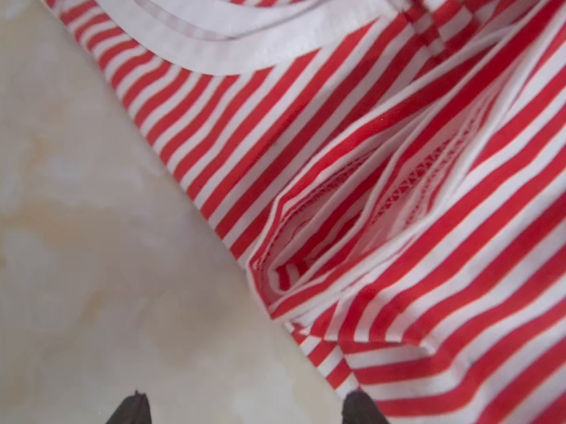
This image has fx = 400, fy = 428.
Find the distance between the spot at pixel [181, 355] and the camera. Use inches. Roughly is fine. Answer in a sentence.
In this image, the depth of the spot at pixel [181, 355] is roughly 6 in.
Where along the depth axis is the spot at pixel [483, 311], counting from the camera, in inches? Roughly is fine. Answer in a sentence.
The z-distance from the camera to the spot at pixel [483, 311] is 5 in.
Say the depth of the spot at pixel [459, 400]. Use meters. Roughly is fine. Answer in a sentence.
From where the picture was taken, the spot at pixel [459, 400] is about 0.14 m away.
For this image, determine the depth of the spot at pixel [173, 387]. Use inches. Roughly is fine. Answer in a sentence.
In camera coordinates, the spot at pixel [173, 387] has a depth of 6 in.
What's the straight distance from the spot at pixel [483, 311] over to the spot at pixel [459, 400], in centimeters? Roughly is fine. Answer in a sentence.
The direct distance between the spot at pixel [483, 311] and the spot at pixel [459, 400] works out to 3 cm.
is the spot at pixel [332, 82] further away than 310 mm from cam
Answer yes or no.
no
